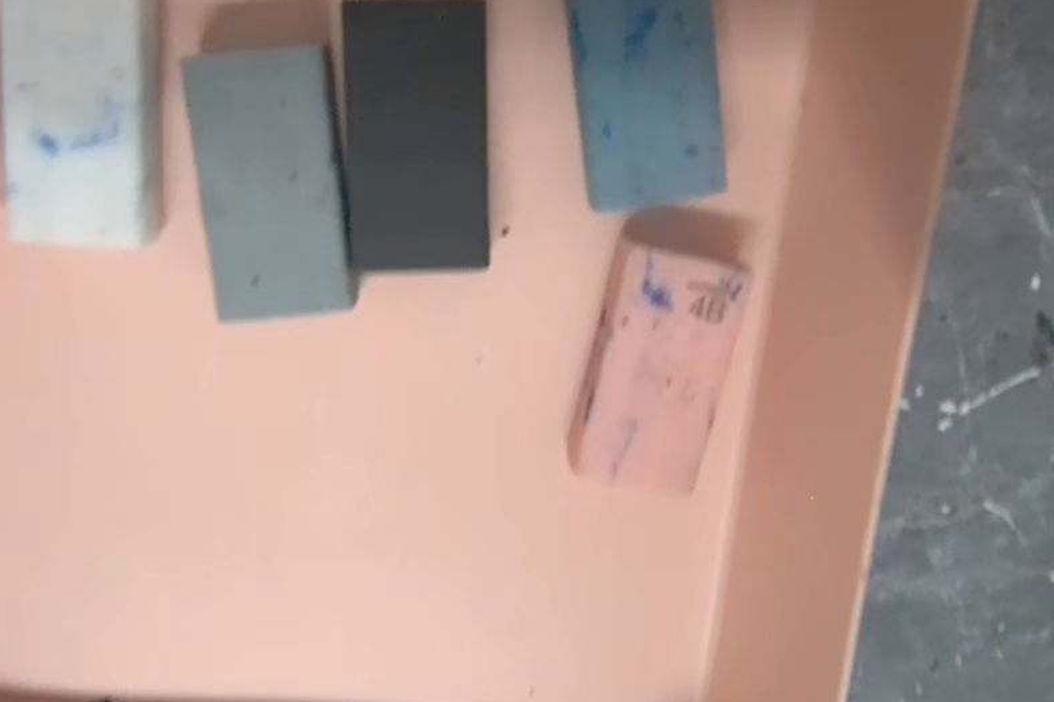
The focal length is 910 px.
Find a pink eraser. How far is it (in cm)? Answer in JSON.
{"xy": [655, 367], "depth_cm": 17.1}
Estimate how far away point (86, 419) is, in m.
0.178
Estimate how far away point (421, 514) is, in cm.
18.6
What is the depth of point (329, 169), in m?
0.159
